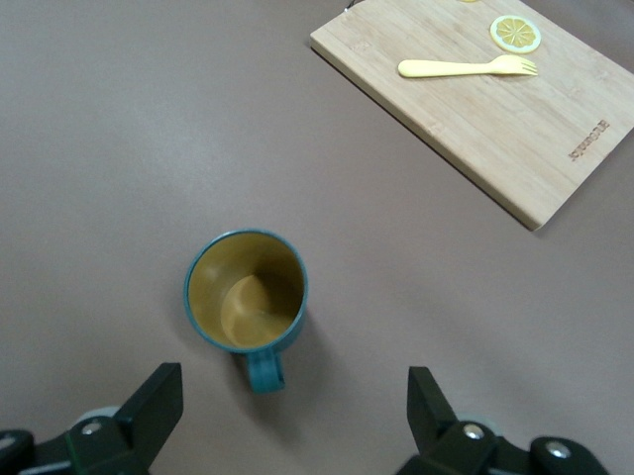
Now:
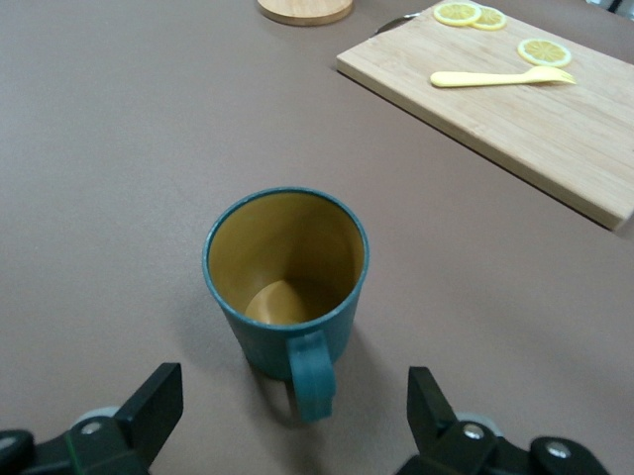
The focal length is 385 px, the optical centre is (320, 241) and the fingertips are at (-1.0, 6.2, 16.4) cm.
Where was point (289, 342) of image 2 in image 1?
[248, 357]
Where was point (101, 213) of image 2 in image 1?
[94, 204]
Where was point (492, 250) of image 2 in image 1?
[430, 249]
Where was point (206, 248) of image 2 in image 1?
[187, 280]
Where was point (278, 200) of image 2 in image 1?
[243, 237]
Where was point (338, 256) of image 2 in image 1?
[293, 270]
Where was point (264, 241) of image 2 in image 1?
[234, 258]
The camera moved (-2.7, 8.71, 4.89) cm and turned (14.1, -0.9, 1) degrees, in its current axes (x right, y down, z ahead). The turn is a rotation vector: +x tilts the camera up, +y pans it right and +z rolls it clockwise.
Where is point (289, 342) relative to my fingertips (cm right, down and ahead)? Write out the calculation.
Same point in image 1: (248, 357)
Lens distortion: small
With the camera's turn undone = (248, 357) rotated by (-14.1, 0.9, -1) degrees = (249, 472)
Shift in y = 472 - 342 = 130 px
Pixels from centre = 472 - 241 = 231 px
Depth = (focal length * move down - pixels from centre * move ahead) / shift = (385 * 8.71 - 231 * 4.89) / 130 = (3353.35 - 1129.59) / 130 = 2223.76 / 130 = 17.1 cm
Right of the camera = (x - centre x) * depth / focal length = (289 - 320) * 17.1 / 385 = -1.4 cm
Down from the camera = (y - centre y) * depth / focal length = (342 - 241) * 17.1 / 385 = 4.5 cm
Offset = (right, down, depth) - fingertips = (-1.4, 4.5, 17.1) - (-1.0, 6.2, 16.4) = (-0.4, -1.7, 0.7) cm
Between the fingers? maybe
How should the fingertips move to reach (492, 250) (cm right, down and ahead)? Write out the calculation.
Same point in image 1: (430, 249)
Lens distortion: small
With the camera's turn undone = (430, 249) rotated by (-14.1, 0.9, -1) degrees = (442, 344)
Shift in y = 344 - 250 = 94 px
Pixels from centre = 344 - 241 = 103 px
Depth = (focal length * move down - pixels from centre * move ahead) / shift = (385 * 8.71 - 103 * 4.89) / 94 = (3353.35 - 503.67) / 94 = 2849.68 / 94 = 30.3 cm
Right of the camera ~ 13.7 cm
Down from the camera ~ 0.7 cm
Offset = (right, down, depth) - fingertips = (13.7, 0.7, 30.3) - (-1.0, 6.2, 16.4) = (14.7, -5.5, 13.9) cm
Between the fingers? no
